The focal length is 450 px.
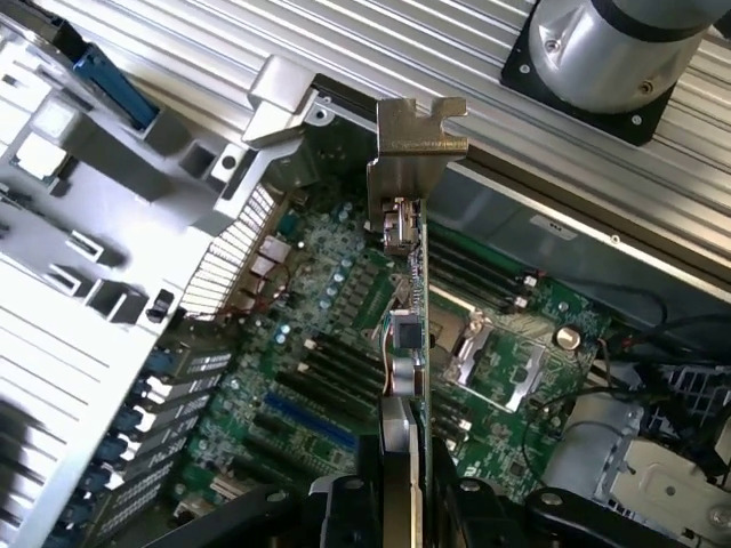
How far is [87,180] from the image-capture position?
43.8 cm

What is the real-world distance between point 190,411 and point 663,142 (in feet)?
1.646

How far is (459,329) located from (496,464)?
0.391 ft

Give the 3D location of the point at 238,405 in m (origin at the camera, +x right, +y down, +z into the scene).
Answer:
(-0.112, 0.112, 0.398)

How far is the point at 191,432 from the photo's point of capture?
0.395 meters

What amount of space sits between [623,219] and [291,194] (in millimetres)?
258

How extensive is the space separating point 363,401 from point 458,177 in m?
0.215

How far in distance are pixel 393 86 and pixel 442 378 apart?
0.289 metres

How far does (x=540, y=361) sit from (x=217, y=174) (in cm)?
27.1

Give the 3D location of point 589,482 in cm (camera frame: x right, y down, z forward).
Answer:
(19.9, 17.9, 39.3)

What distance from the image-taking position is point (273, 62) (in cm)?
27.6

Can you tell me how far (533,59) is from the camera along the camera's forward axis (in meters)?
0.439

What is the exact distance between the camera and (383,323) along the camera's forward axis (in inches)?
15.73

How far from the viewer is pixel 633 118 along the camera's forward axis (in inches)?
17.04

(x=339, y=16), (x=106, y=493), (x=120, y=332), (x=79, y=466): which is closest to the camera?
(x=79, y=466)

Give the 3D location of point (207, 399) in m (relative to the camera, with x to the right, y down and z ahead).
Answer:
(-0.136, 0.104, 0.389)

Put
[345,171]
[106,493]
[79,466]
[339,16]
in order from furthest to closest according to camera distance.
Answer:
[339,16] → [345,171] → [106,493] → [79,466]

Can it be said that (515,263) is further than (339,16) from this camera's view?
No

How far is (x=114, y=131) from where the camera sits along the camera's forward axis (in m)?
0.444

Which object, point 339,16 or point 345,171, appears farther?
point 339,16

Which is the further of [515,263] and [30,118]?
[30,118]

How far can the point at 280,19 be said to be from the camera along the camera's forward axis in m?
0.463

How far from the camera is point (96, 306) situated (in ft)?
1.281
